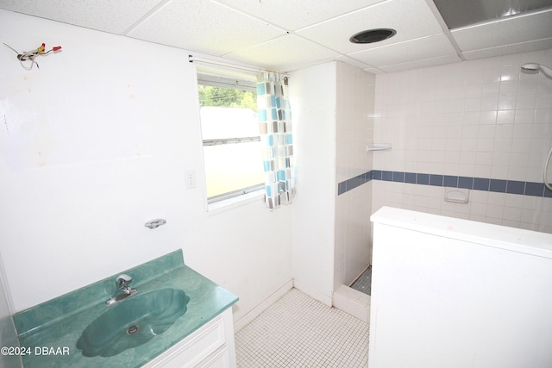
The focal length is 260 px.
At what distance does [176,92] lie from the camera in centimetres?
166

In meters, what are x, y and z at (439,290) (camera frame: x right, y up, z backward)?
(0.67, -0.44, -1.05)

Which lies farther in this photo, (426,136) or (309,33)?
(426,136)

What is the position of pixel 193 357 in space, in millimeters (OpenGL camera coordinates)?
(-397, -835, -1231)

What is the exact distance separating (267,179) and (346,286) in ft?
4.50

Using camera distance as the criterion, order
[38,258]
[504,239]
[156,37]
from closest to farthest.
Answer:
[504,239], [38,258], [156,37]

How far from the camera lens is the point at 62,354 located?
108 centimetres

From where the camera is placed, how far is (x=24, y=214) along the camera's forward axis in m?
1.16

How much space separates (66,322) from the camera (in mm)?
1256

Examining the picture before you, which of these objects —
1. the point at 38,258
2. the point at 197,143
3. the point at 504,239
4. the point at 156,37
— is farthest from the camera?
the point at 197,143

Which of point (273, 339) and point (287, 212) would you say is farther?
point (287, 212)

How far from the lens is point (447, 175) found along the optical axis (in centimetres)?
253

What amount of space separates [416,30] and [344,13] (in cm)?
55

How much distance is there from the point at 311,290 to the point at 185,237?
150 cm

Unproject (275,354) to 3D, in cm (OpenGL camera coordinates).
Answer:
(0, -133, -199)

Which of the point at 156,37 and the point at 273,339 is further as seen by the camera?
the point at 273,339

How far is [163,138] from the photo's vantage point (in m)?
1.62

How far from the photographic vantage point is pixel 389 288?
1.20 m

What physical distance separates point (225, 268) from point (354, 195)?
1.48 m

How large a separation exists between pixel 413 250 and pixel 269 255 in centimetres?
160

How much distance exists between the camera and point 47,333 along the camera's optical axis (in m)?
1.20

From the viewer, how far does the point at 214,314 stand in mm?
1269

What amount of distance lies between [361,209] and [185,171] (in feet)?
6.43
